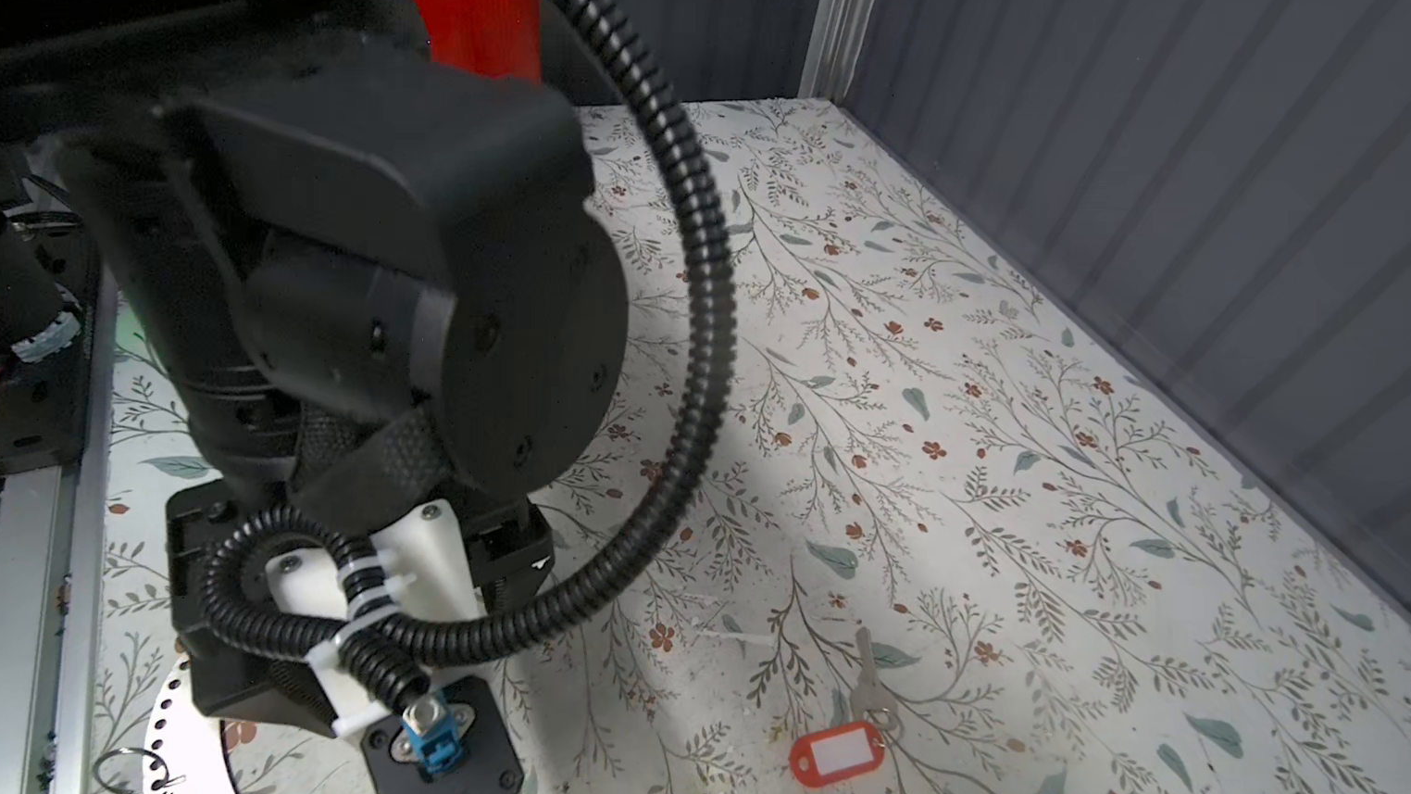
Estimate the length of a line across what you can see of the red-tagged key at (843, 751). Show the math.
Actual size ≈ 4.7 cm
Edge pixels: (790, 769), (880, 739)
Size in the image = sqrt((880 - 790)^2 + (769 - 739)^2) = 95 px
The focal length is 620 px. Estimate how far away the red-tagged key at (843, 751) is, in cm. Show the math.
Distance from the camera = focal length * actual size / size in the image = 620 * 4.7 / 95 = 30.7 cm
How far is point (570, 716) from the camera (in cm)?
29.1
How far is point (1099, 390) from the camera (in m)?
0.516
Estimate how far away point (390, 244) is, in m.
0.103
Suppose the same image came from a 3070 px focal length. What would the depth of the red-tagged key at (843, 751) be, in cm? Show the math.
Distance from the camera = focal length * actual size / size in the image = 3070 * 4.7 / 95 = 151.9 cm
